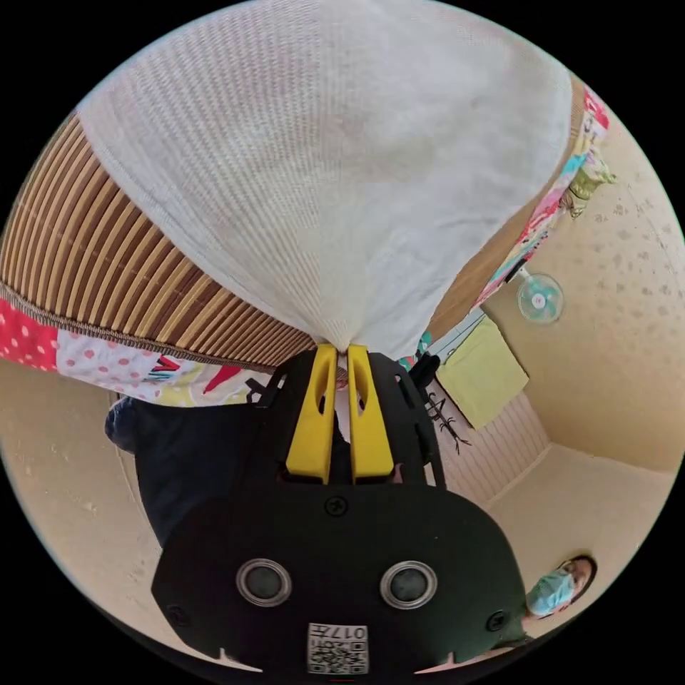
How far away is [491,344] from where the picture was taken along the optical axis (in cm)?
196.4

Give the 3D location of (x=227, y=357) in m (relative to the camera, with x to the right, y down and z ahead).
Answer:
(-0.136, 0.008, 0.209)

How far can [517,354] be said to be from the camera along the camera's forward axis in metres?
1.844

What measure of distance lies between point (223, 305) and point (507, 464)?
3411 mm

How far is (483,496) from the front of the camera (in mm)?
2034

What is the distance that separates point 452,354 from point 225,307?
2330 mm

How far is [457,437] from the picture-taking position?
222.5 cm

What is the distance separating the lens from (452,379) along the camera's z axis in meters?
2.104

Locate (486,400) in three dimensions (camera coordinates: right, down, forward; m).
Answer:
(1.651, 0.596, 1.990)

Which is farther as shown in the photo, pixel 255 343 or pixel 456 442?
pixel 456 442

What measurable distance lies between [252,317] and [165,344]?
0.295 ft

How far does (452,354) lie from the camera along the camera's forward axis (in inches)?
82.17

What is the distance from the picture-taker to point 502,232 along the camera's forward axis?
0.396 m

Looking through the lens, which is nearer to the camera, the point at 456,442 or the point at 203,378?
the point at 203,378

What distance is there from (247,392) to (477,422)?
101.53 inches

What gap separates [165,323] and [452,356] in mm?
2382

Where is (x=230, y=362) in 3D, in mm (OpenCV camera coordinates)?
(-135, 14, 214)

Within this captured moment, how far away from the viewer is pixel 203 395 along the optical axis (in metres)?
0.229

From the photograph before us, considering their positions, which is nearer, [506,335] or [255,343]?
[255,343]

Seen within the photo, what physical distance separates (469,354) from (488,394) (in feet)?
1.805

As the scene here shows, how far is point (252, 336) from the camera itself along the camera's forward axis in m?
0.209
